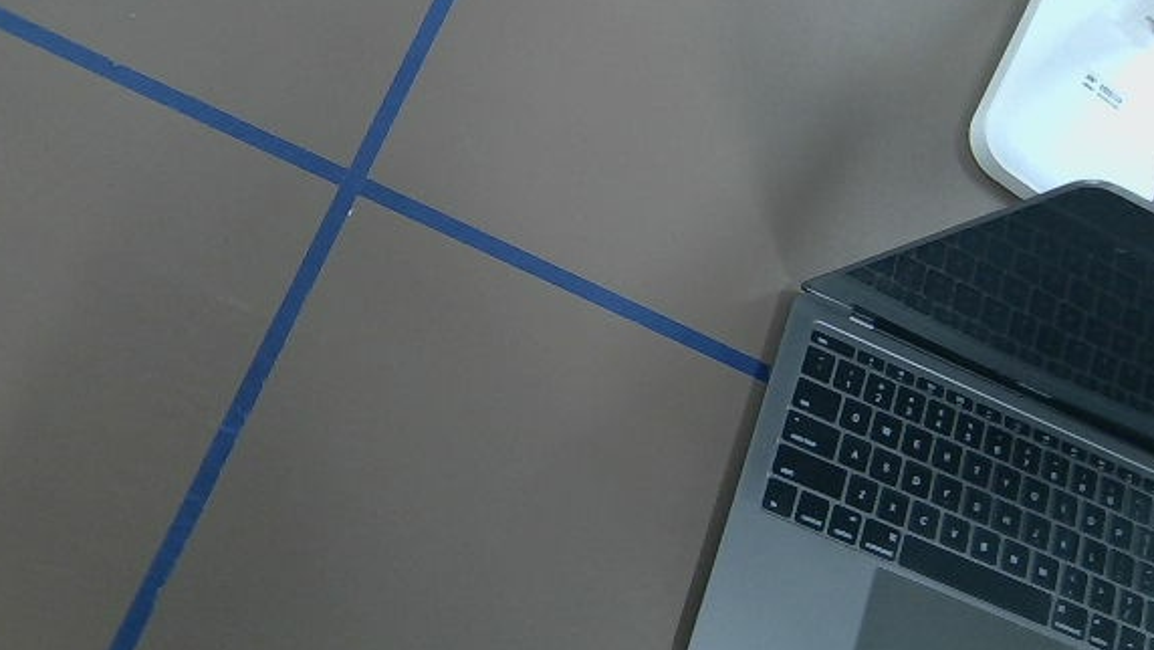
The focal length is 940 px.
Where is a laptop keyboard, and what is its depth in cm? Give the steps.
Position in the image: (900, 467)
Edge pixels: (955, 589), (1024, 421)
Size in the image = sqrt((1024 - 955)^2 + (589 - 421)^2) = 182 px
Physical size ≈ 10.3 cm
Depth = focal length * physical size / size in the image = 940 * 10.3 / 182 = 53.2 cm
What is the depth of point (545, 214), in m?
0.508
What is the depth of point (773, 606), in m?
0.479
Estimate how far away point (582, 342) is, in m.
0.496
